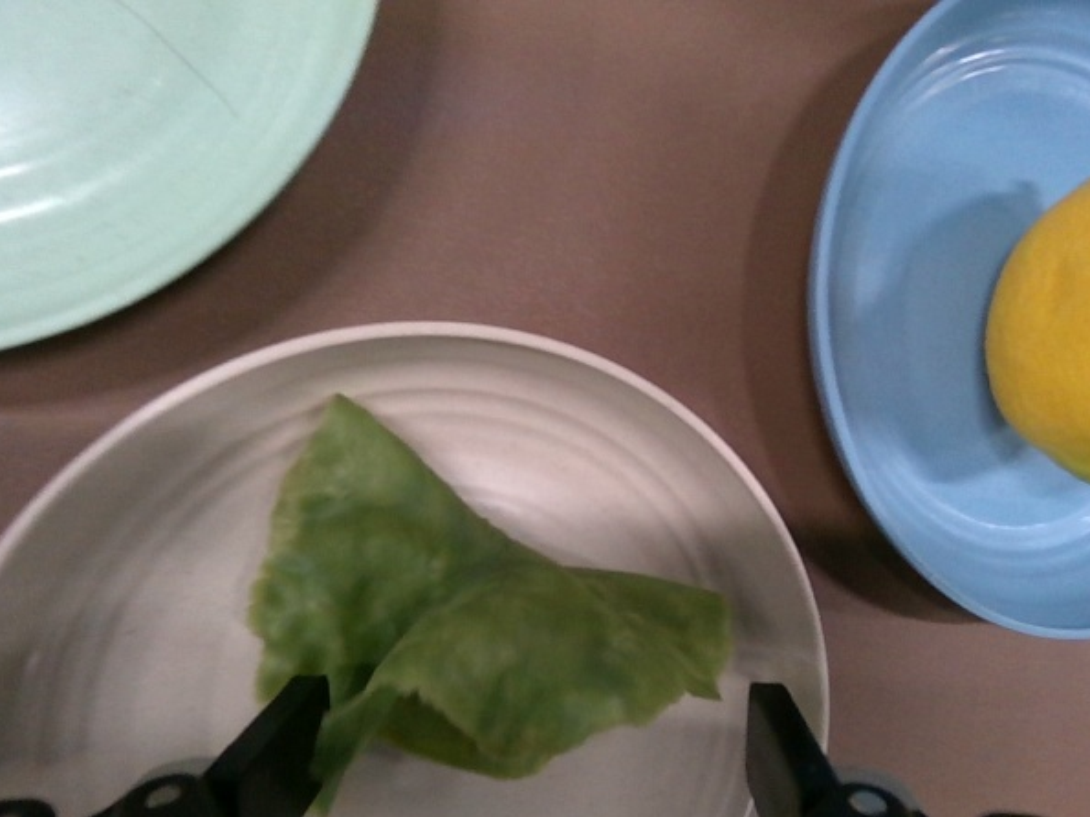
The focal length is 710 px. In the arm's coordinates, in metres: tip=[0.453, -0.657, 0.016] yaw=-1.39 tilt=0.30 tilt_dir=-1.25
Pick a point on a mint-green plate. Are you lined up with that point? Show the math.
Mint-green plate: pixel (152, 119)
Spot straight below the gripper: (540, 715)
Error right in the picture ≈ -0.078 m
Error up in the picture ≈ 0.133 m
Picture right, in the arm's axes = (cos(yaw), sin(yaw)) = (cos(-1.39), sin(-1.39)) = (0.180, -0.984)
Picture up, in the arm's axes = (-sin(yaw), cos(yaw)) = (0.984, 0.180)
Move = error right * picture right + error up * picture up = -0.078 * (0.180, -0.984) + 0.133 * (0.984, 0.180) = (0.117, 0.101) m
Goal = tip + move = (0.453, -0.657) + (0.117, 0.101) = (0.570, -0.556) m
Distance to move = sqrt(0.117^2 + 0.101^2) = 0.155 m
Lined up (within 0.02 m)? 0.155 >= 0.02, so no
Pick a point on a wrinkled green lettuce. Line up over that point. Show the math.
Wrinkled green lettuce: pixel (466, 651)
Spot straight below the gripper: (540, 715)
Error right in the picture ≈ -0.018 m
Error up in the picture ≈ 0.023 m
Picture right, in the arm's axes = (cos(yaw), sin(yaw)) = (cos(-1.39), sin(-1.39)) = (0.180, -0.984)
Picture up, in the arm's axes = (-sin(yaw), cos(yaw)) = (0.984, 0.180)
Move = error right * picture right + error up * picture up = -0.018 * (0.180, -0.984) + 0.023 * (0.984, 0.180) = (0.019, 0.022) m
Goal = tip + move = (0.453, -0.657) + (0.019, 0.022) = (0.472, -0.635) m
Distance to move = sqrt(0.019^2 + 0.022^2) = 0.029 m
Lined up to begin with (within 0.02 m)? 0.029 >= 0.02, so no
